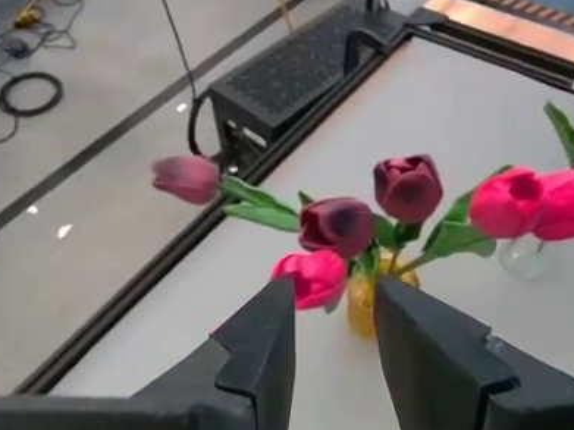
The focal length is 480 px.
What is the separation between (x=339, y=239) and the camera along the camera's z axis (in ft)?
0.828

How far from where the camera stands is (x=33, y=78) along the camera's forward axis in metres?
2.184

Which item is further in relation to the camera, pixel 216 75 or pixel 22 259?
pixel 216 75

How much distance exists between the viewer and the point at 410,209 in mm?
252

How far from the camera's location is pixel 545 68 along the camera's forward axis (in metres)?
0.765

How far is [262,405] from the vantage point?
0.063 meters

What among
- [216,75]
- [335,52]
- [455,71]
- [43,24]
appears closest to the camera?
[455,71]

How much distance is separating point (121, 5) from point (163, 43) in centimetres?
46.1

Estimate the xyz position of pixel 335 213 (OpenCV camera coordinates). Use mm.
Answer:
(25, -1, 250)

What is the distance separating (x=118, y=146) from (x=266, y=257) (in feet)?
4.940

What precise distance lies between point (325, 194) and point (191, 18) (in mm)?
2131

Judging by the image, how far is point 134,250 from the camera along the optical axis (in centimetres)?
159.5

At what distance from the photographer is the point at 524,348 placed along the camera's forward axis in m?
0.505

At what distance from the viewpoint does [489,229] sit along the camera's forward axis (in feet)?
0.832

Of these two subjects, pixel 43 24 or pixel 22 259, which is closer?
pixel 22 259

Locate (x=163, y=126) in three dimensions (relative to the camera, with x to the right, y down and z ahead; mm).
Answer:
(-507, -361, 1964)

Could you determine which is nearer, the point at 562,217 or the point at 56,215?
the point at 562,217

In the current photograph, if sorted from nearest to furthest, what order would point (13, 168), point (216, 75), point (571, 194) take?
point (571, 194), point (13, 168), point (216, 75)

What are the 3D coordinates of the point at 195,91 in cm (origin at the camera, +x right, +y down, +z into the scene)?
(-39.9, -54.1, 210.0)

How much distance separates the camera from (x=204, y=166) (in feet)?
1.054

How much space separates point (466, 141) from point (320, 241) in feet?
1.681

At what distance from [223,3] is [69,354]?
239.8 centimetres

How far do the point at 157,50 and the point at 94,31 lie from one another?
0.396m
